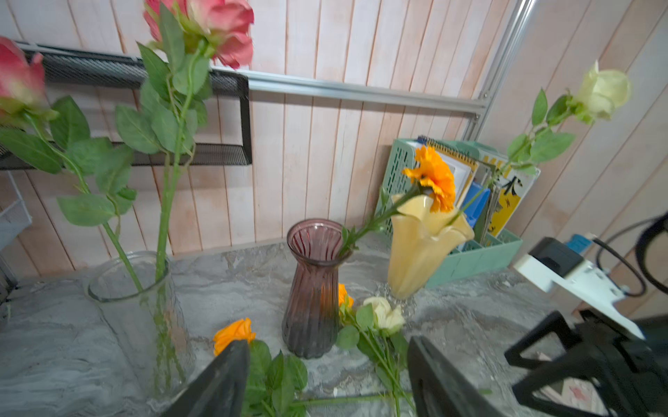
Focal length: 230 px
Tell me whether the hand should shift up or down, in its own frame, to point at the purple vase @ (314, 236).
down
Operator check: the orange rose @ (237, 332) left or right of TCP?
left
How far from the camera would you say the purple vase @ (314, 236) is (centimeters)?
35.8 centimeters
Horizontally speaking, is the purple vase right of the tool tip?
no
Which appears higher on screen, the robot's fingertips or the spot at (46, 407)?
the robot's fingertips
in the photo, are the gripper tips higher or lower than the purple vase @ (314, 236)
lower
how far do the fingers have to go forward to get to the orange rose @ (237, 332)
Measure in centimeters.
19.0 centimeters
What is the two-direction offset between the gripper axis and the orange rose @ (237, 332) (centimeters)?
left 14.3 centimeters; down 23.8 centimeters
